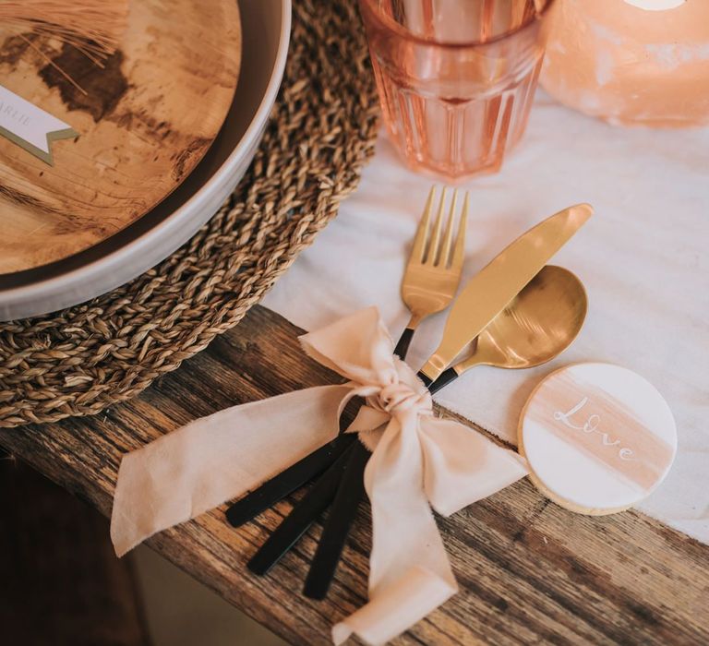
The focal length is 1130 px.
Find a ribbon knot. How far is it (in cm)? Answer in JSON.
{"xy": [403, 400], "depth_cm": 48.4}
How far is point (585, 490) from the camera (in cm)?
48.4
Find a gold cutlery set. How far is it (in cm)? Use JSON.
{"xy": [476, 319], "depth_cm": 51.0}
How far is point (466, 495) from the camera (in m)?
0.478
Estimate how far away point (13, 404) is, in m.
0.512
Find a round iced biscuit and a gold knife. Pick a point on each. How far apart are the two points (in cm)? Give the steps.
Round iced biscuit: at (596, 438), depth ≈ 49.3 cm
Gold knife: at (501, 283), depth ≈ 51.5 cm
Offset in the image plane ≈ 7.9 cm
Depth offset = 51.5 − 49.3 = 2.2 cm
Straight-line distance = √(offset in the image plane² + depth offset²) = √(7.9² + 2.2²) = 8.2 cm
